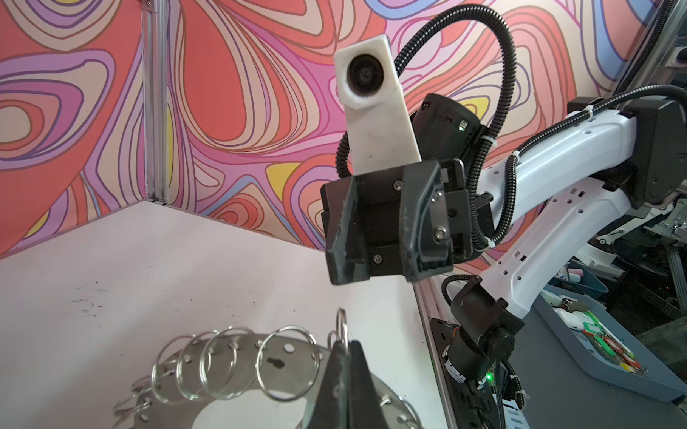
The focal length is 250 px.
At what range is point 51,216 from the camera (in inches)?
19.24

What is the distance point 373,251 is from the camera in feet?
0.593

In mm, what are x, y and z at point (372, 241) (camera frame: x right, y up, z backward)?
(21, -18, -183)

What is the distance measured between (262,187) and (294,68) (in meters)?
0.287

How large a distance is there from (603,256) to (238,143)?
141.1 cm

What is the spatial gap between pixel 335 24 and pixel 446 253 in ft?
1.859

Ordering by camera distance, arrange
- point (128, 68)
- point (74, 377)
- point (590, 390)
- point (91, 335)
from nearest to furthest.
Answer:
point (74, 377)
point (91, 335)
point (590, 390)
point (128, 68)

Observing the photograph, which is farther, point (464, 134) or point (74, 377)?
point (74, 377)

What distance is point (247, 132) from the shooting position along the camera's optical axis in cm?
64.4

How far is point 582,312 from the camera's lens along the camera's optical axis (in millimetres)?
668

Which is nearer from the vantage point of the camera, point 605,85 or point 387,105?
point 387,105

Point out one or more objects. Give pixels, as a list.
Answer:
- key ring (286,376)

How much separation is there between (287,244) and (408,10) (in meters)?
0.553

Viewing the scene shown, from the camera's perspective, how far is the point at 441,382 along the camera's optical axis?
404 mm

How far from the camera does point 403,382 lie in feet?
1.278

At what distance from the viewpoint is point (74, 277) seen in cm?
40.6

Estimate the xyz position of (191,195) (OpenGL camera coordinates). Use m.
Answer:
(-0.432, 0.050, -0.726)

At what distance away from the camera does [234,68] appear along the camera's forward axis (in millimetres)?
597
